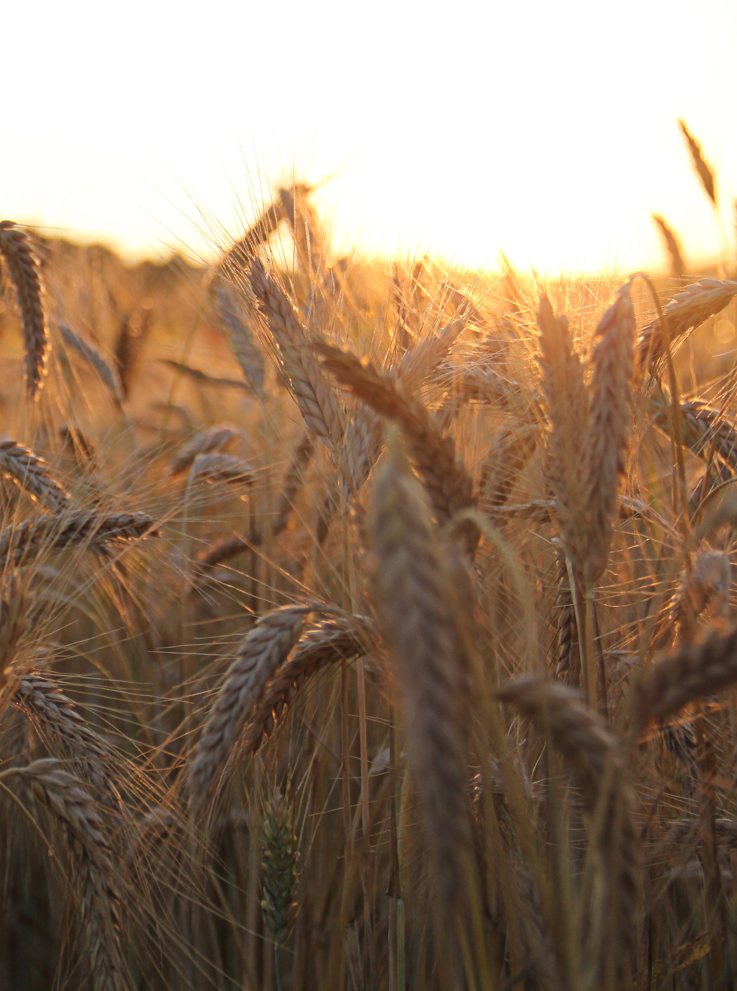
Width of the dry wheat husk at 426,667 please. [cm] 1.3
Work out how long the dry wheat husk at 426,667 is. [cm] 9.5
